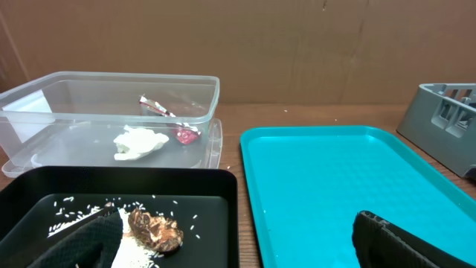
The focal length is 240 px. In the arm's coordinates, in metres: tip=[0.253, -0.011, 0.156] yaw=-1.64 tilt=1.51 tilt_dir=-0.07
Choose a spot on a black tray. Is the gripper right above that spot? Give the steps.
Black tray: at (201, 189)
Going straight down, the gripper lands: below the image
Offset right in the image ≈ -0.043 m
Offset up in the image ≈ 0.180 m
Image right, in the arm's axes = (cos(yaw), sin(yaw)) = (cos(-1.64), sin(-1.64)) = (-0.069, -0.998)
Image up, in the arm's axes = (-sin(yaw), cos(yaw)) = (0.998, -0.069)
Move = offset right × image right + offset up × image up = -0.043 × (-0.069, -0.998) + 0.180 × (0.998, -0.069) = (0.183, 0.030) m
Goal = tip + move = (0.253, -0.011) + (0.183, 0.030) = (0.436, 0.019) m
Distance to move = √(0.183² + 0.030²) = 0.185 m
Lined up (within 0.02 m)? 0.185 ≥ 0.02, so no
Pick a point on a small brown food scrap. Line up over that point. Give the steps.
Small brown food scrap: at (156, 231)
Going straight down, the gripper lands: below the image
Offset right in the image ≈ -0.078 m
Offset up in the image ≈ 0.102 m
Image right, in the arm's axes = (cos(yaw), sin(yaw)) = (cos(-1.64), sin(-1.64)) = (-0.069, -0.998)
Image up, in the arm's axes = (-sin(yaw), cos(yaw)) = (0.998, -0.069)
Move = offset right × image right + offset up × image up = -0.078 × (-0.069, -0.998) + 0.102 × (0.998, -0.069) = (0.107, 0.071) m
Goal = tip + move = (0.253, -0.011) + (0.107, 0.071) = (0.360, 0.060) m
Distance to move = √(0.107² + 0.071²) = 0.128 m
Lined up already (within 0.02 m)? 0.128 ≥ 0.02, so no
